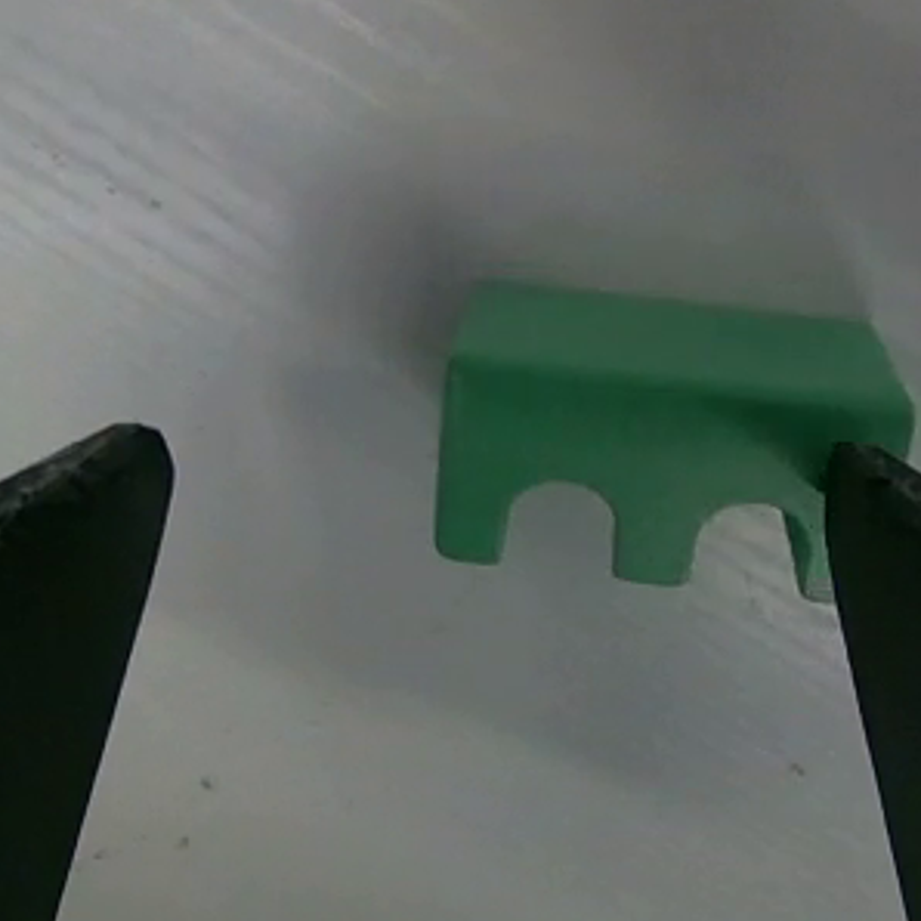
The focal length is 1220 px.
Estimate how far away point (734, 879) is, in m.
0.216
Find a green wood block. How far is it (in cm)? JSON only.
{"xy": [684, 412], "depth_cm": 15.2}
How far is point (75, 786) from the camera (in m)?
0.125
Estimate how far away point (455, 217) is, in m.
0.175
